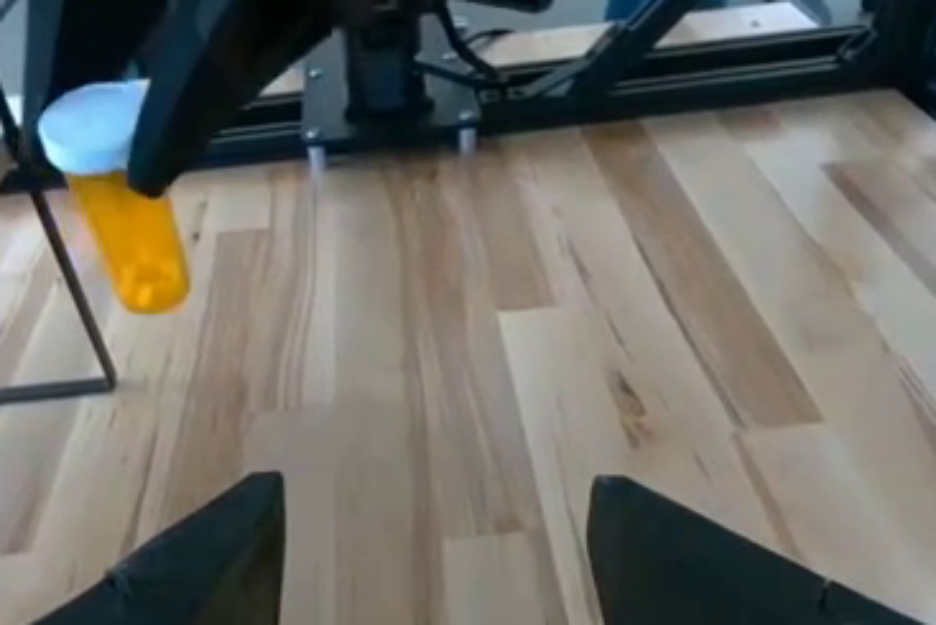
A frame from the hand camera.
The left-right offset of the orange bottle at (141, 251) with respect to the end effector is 7.0 centimeters to the left.
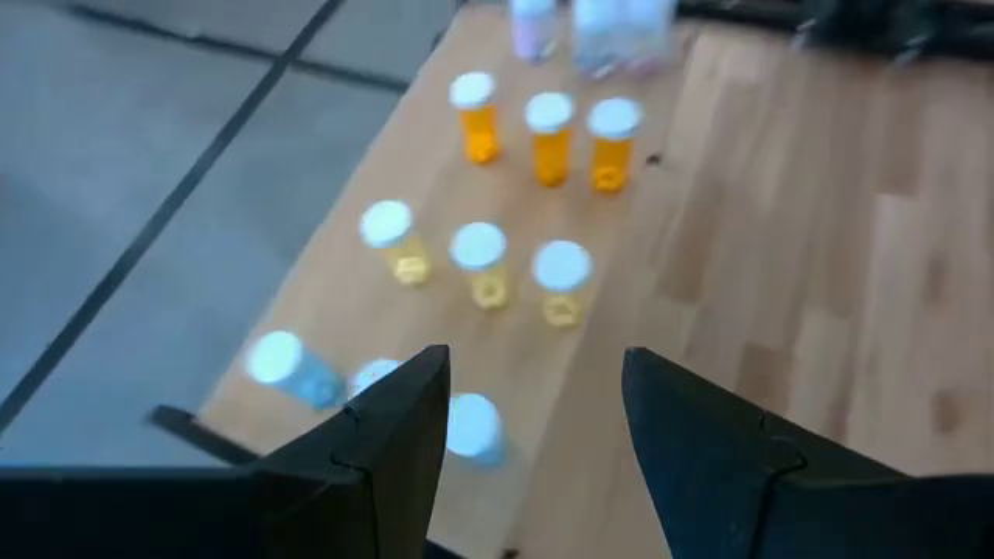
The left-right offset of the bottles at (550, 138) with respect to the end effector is 1.9 centimeters to the right.
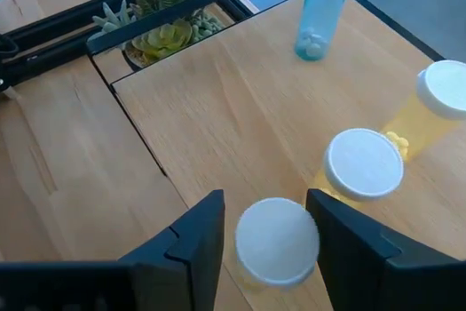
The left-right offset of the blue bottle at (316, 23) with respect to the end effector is 3.5 centimeters to the right.
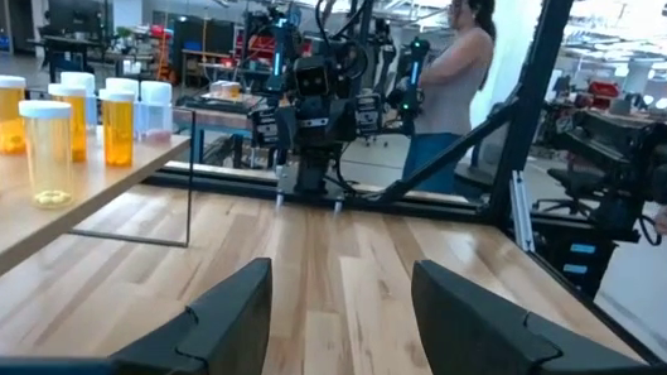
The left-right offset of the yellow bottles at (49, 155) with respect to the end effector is 16.6 centimeters to the left.
